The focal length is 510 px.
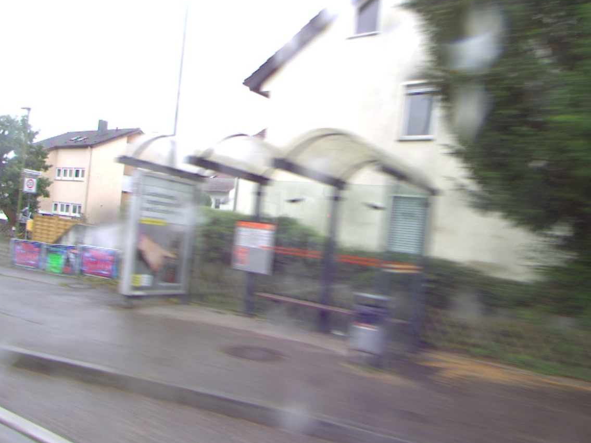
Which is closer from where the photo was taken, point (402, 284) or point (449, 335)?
point (449, 335)

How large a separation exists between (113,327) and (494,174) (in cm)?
544

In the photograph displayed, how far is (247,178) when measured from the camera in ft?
27.6

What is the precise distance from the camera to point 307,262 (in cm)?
886

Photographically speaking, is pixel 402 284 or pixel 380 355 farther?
pixel 402 284

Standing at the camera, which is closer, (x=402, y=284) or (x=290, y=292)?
(x=402, y=284)

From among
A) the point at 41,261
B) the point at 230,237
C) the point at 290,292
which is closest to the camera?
the point at 290,292

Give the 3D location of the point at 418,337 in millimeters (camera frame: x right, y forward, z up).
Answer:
(1750, 7171, -1582)

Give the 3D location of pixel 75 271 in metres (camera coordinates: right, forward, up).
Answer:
(-5.15, 12.03, -1.14)

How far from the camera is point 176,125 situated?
32.7ft

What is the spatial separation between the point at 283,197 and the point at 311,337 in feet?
26.3

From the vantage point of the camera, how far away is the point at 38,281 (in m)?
10.6

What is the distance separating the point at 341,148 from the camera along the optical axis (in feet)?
22.9

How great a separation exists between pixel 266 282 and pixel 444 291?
3339 mm

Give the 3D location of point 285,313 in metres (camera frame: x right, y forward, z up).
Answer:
(-0.18, 8.83, -1.54)

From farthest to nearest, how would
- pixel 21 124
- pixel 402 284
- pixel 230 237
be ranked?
pixel 21 124, pixel 230 237, pixel 402 284

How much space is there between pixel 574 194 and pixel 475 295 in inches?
83.7

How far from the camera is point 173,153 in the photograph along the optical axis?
9461 millimetres

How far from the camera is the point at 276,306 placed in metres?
8.07

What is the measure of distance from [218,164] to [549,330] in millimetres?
5185

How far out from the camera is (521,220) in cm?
649

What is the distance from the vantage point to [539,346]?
656 centimetres

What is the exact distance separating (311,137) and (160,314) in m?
3.92
